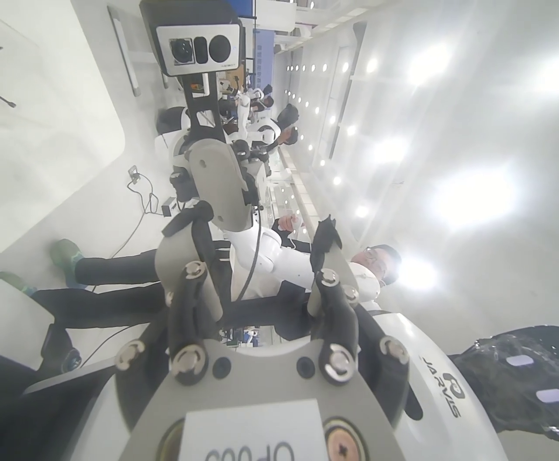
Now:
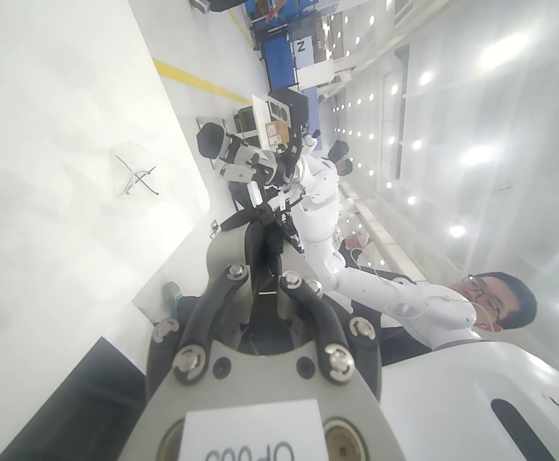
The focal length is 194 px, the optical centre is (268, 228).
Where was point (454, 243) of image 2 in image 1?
[357, 221]
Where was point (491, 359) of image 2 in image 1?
[386, 325]
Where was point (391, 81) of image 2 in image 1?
[344, 57]
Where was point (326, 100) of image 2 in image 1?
[281, 53]
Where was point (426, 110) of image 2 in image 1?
[365, 99]
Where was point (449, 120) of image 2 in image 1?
[379, 114]
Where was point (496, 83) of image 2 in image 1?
[417, 91]
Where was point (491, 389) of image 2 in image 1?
hidden
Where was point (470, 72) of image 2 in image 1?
[403, 73]
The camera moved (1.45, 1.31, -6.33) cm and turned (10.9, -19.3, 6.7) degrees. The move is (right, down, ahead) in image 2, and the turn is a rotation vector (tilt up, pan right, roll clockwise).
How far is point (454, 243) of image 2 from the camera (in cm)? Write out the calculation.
Same point in image 1: (357, 221)
Lens distortion: small
With the camera's turn undone = (357, 221) rotated by (-10.9, 19.3, -6.7) degrees = (456, 244)
Disparity in x = 456 - 454 = 2 px, too small to triangulate
Depth: about 410.8 cm
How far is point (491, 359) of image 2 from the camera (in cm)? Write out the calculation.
Same point in image 1: (386, 325)
Lens distortion: small
With the camera's turn undone = (386, 325) rotated by (-10.9, 19.3, -6.7) degrees = (560, 402)
Disparity in x = 560 - 491 = 69 px
Pixels from centre = 560 - 268 = 292 px
Depth = (focal length * move right - pixels from centre * move ahead) / disparity = (194 * 1.45 - 292 * (-6.33)) / 69 = (281.3 - (-1848.36)) / 69 = 2129.66 / 69 = 30.9 cm
